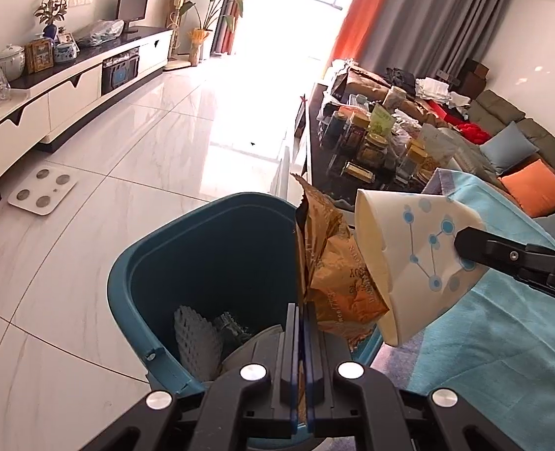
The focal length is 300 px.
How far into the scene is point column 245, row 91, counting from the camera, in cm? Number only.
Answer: 246.0
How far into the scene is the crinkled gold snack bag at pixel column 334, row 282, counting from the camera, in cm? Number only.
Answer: 11.9
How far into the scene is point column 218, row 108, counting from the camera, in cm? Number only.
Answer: 205.9
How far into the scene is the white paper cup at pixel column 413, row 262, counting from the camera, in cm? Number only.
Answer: 15.5
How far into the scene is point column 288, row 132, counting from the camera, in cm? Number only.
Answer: 206.7
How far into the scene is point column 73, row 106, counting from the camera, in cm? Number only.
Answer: 124.0
